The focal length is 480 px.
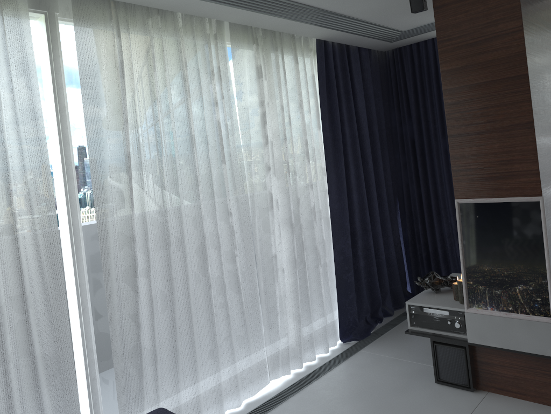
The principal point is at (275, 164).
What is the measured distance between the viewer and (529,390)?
9.15ft

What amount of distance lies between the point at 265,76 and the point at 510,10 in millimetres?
1656

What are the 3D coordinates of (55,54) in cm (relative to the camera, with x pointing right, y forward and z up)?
(-118, 254, 59)

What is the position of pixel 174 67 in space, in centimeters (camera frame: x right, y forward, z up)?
(-63, 296, 60)

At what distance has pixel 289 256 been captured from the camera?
11.8 feet

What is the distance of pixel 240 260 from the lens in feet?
10.7

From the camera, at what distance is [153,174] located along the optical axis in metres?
2.79

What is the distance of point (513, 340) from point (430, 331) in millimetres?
548

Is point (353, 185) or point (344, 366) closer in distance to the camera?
point (344, 366)

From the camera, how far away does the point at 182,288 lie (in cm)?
287

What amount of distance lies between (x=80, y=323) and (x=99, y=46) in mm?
1497

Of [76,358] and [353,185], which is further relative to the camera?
[353,185]

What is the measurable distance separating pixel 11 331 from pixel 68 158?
88 cm

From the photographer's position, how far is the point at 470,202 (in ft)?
9.61

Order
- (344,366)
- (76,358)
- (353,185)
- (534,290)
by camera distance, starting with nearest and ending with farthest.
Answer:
(76,358) < (534,290) < (344,366) < (353,185)

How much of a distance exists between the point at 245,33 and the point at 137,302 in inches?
77.9

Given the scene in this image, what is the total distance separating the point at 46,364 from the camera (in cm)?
233

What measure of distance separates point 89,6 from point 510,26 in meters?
2.35

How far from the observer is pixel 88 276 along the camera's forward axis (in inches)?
105

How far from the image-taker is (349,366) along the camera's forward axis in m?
3.52

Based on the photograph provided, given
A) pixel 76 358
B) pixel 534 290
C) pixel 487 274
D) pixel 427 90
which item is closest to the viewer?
pixel 76 358

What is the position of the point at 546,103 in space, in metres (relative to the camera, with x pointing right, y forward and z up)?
(1.66, 2.91, 0.37)

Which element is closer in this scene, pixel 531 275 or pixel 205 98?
pixel 531 275
